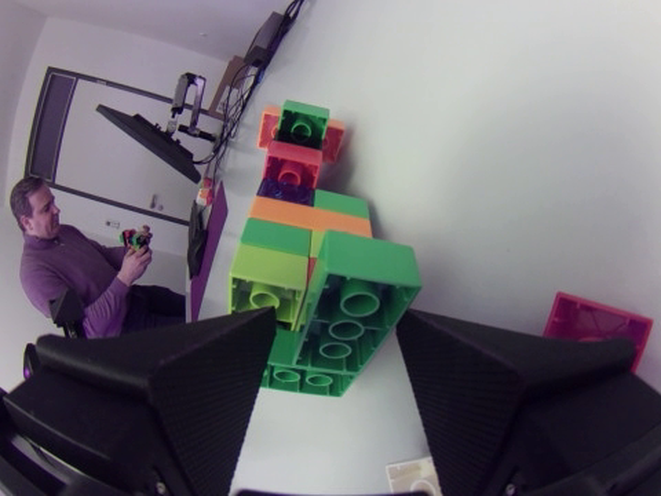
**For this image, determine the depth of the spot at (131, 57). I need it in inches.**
71.5 in

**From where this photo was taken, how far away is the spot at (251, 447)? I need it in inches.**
10.9 in

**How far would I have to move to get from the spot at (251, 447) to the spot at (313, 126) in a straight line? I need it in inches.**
12.3 in

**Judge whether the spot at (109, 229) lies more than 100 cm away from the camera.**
yes

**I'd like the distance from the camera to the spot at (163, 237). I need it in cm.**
260.1 cm

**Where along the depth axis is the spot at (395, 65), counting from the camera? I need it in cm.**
20.0 cm

